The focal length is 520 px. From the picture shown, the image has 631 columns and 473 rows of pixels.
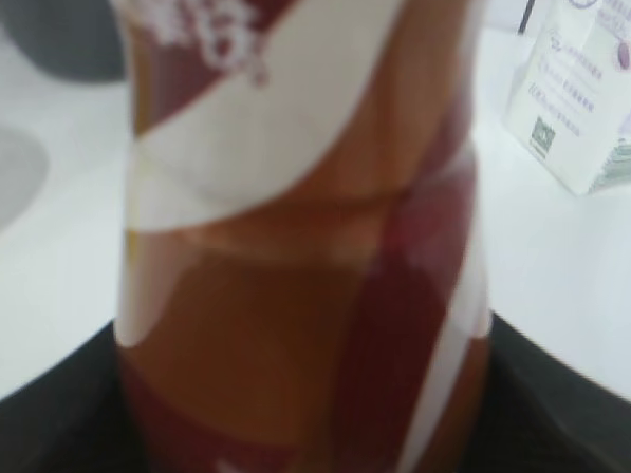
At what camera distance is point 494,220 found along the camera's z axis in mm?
195

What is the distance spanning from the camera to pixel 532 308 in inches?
6.74

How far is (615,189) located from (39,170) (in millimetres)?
225

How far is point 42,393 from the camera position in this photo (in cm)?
7.7

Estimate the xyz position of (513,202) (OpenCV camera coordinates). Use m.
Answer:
(0.077, -0.013, 0.203)

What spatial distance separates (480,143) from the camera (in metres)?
0.23

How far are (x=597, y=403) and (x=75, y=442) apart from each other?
70 millimetres

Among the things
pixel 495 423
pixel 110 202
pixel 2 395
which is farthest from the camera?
pixel 110 202

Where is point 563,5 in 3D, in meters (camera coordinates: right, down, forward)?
(0.096, -0.090, 0.200)

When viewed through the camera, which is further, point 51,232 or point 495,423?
point 51,232

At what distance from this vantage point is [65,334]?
0.15m

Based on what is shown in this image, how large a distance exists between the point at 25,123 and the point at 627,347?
232mm

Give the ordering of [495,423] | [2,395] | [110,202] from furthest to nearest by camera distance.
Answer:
[110,202]
[2,395]
[495,423]

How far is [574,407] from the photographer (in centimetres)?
7.2

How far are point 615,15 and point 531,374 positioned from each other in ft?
0.50

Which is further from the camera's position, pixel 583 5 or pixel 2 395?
pixel 583 5

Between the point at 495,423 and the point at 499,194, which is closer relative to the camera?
the point at 495,423

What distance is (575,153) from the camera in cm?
20.6

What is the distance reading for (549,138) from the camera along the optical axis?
21.5 centimetres

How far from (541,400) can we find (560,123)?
0.17 metres

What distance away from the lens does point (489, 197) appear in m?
0.20

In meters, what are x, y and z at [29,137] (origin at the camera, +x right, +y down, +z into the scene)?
(-0.112, -0.039, 0.202)
